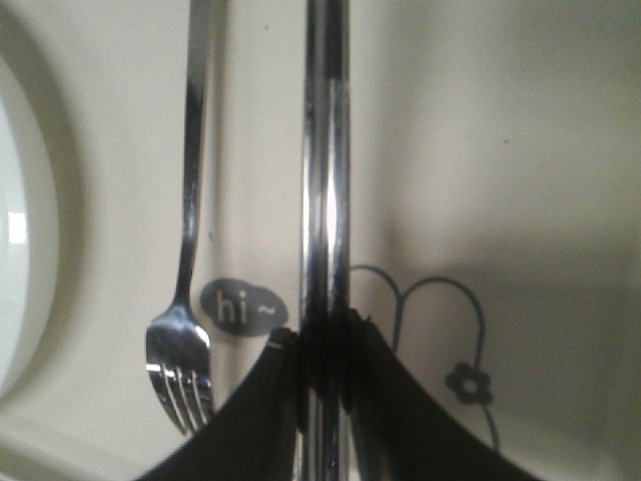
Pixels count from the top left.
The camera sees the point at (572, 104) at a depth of five inches.
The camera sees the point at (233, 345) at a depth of six inches.
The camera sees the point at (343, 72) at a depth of four inches.
